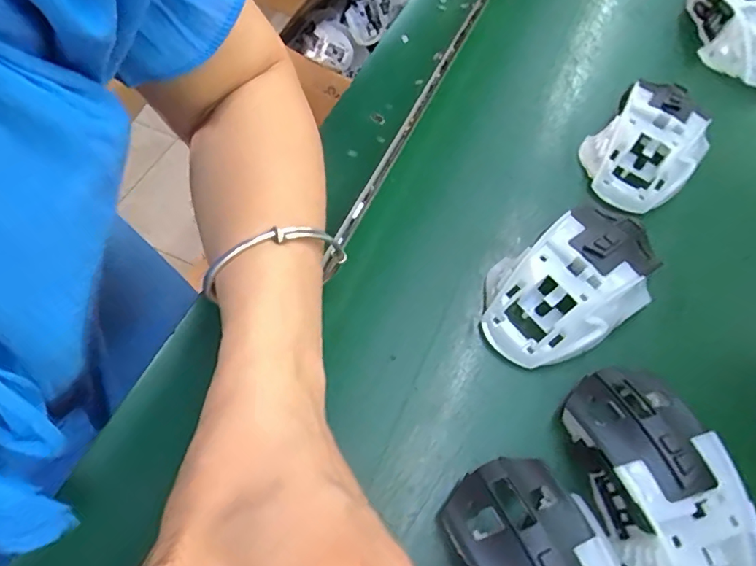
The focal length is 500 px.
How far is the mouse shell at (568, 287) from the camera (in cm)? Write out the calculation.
Endpoints: (488, 344), (644, 229)
Real span ≈ 10.6 cm
Span in the image = √((644 − 488)² + (344 − 229)²) = 194 px
Distance from the camera = focal length × real span / span in the image = 500 × 10.6 / 194 = 27.3 cm
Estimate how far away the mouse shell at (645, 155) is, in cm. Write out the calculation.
Endpoints: (690, 96), (600, 199)
Real span ≈ 8.9 cm
Span in the image = √((690 − 600)² + (199 − 96)²) = 137 px
Distance from the camera = focal length × real span / span in the image = 500 × 8.9 / 137 = 32.5 cm
